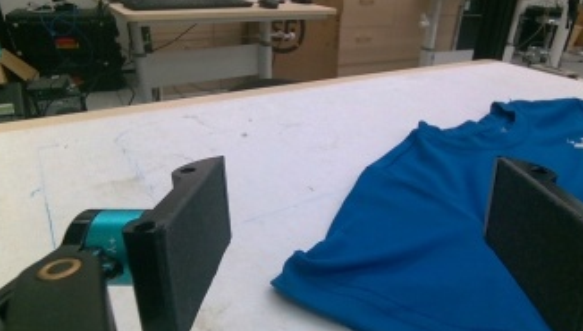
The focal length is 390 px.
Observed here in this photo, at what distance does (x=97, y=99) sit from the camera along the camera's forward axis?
7.193ft

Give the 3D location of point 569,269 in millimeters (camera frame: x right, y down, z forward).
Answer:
(54, 20, 70)

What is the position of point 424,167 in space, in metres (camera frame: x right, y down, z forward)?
(0.099, 0.001, 0.282)

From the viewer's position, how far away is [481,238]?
21.0 cm

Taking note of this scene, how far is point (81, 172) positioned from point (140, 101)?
1.62 meters

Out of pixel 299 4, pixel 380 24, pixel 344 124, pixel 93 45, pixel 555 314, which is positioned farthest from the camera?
pixel 380 24

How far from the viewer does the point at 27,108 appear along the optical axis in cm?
131.9

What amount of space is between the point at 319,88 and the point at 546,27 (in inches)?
151.35

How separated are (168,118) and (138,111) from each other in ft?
0.12

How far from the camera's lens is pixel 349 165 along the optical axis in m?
0.29

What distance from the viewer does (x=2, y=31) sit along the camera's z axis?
2220 mm

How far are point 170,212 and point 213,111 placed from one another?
0.32 metres

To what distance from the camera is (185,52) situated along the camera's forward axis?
5.917ft

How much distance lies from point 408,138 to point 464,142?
4.8 cm

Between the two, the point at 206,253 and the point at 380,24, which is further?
the point at 380,24

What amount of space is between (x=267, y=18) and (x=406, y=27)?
6.224 feet

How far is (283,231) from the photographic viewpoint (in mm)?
217

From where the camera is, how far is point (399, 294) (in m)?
0.17

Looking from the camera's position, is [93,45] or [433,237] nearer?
[433,237]

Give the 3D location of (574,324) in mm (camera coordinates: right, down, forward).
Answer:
(54, 30, 68)

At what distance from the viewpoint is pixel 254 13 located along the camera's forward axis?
147.3cm

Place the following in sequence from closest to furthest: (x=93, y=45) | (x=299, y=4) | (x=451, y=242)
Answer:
(x=451, y=242) → (x=299, y=4) → (x=93, y=45)

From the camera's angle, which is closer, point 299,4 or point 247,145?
point 247,145
